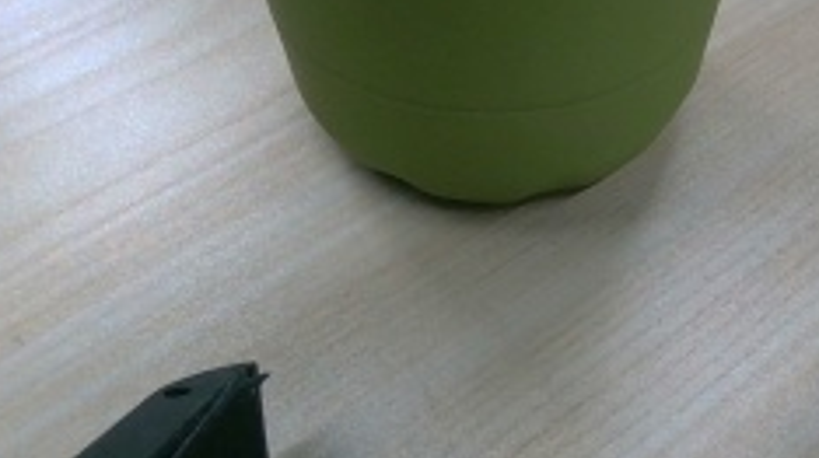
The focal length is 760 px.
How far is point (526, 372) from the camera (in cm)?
11.3
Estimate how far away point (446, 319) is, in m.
0.12
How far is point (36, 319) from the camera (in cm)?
11.7
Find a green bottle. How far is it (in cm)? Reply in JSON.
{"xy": [495, 57], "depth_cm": 9.6}
